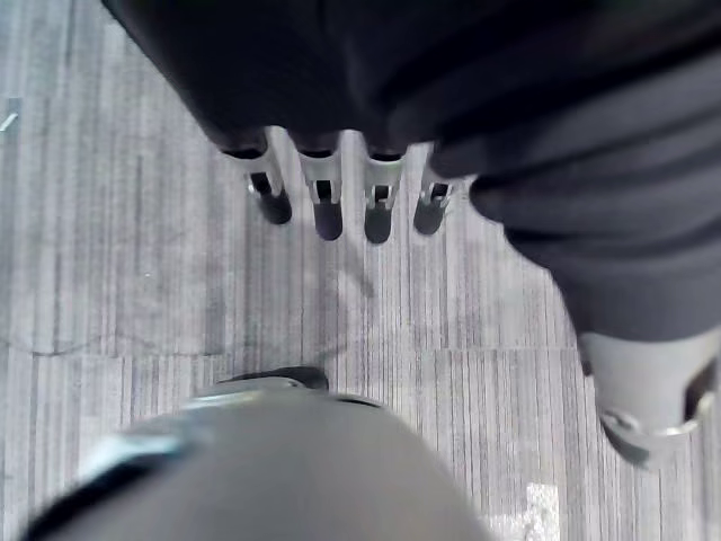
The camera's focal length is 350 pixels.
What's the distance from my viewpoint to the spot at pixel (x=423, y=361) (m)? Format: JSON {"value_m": 0.56}
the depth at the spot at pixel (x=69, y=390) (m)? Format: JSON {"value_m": 0.54}
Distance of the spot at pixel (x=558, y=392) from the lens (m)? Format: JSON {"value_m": 0.57}
